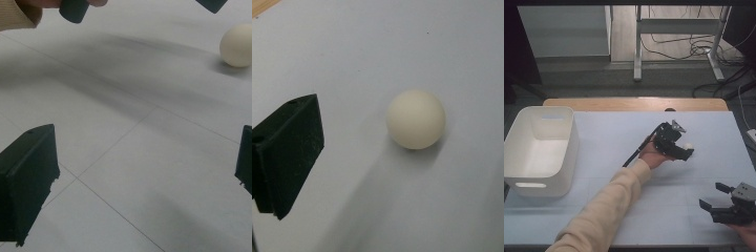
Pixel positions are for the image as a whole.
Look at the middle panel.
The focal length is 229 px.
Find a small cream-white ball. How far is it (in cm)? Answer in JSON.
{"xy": [416, 118], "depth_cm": 13.7}
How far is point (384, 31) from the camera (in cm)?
22.9
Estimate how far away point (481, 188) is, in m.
0.155
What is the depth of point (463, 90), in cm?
19.8
